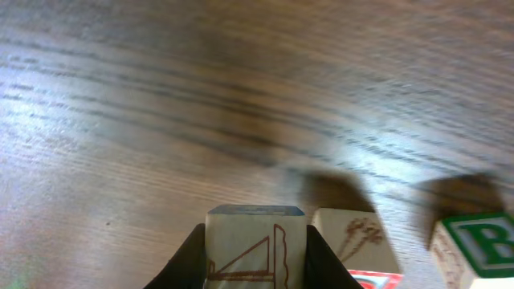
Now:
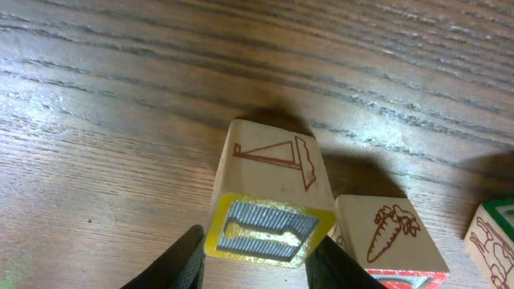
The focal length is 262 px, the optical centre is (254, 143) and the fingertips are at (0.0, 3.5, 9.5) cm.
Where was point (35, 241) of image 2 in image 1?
[59, 240]
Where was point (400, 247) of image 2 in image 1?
[365, 252]
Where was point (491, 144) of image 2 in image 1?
[440, 170]
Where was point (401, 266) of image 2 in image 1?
[365, 268]
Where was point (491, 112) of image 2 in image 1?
[437, 145]
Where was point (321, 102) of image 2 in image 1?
[301, 133]
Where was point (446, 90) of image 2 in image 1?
[397, 127]
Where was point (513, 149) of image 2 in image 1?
[459, 174]
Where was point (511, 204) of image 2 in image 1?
[464, 220]
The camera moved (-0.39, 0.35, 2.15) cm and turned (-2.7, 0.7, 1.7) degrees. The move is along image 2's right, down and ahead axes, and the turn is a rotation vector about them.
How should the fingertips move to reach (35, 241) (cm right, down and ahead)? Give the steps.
In image 1: (59, 240)
Lens distortion: small
Corrected for the turn = (59, 240) rotated by (2.7, -0.7, -1.7) degrees = (60, 233)
Disparity in x = 60 - 35 = 25 px
Pixels from centre = 60 - 254 = -194 px
Depth = (focal length * move right - pixels from centre * move ahead) / disparity = (262 * (-0.39) - (-194) * 2.15) / 25 = (-102.18 - (-417.1)) / 25 = 314.92 / 25 = 12.6 cm
Right of the camera ≈ -10.7 cm
Down from the camera ≈ 4.8 cm
From the fingertips = (right, down, depth) - fingertips = (-10.7, 4.8, 12.6) - (0.0, 3.5, 9.5) = (-10.7, 1.3, 3.1) cm
Would the fingertips close on that exact spot? no
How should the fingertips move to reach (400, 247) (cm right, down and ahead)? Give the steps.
In image 1: (365, 252)
Lens distortion: small
Corrected for the turn = (365, 252) rotated by (2.7, -0.7, -1.7) degrees = (362, 234)
Disparity in x = 362 - 400 = -38 px
Pixels from centre = 362 - 254 = 108 px
Depth = (focal length * move right - pixels from centre * move ahead) / disparity = (262 * (-0.39) - 108 * 2.15) / (-38) = (-102.18 - 232.2) / (-38) = -334.38 / (-38) = 8.8 cm
Right of the camera = (x - centre x) * depth / focal length = (400 - 254) * 8.8 / 262 = 4.9 cm
Down from the camera = (y - centre y) * depth / focal length = (247 - 143) * 8.8 / 262 = 3.5 cm
From the fingertips = (right, down, depth) - fingertips = (4.9, 3.5, 8.8) - (0.0, 3.5, 9.5) = (4.9, 0.0, -0.7) cm
Would the fingertips close on that exact spot? maybe
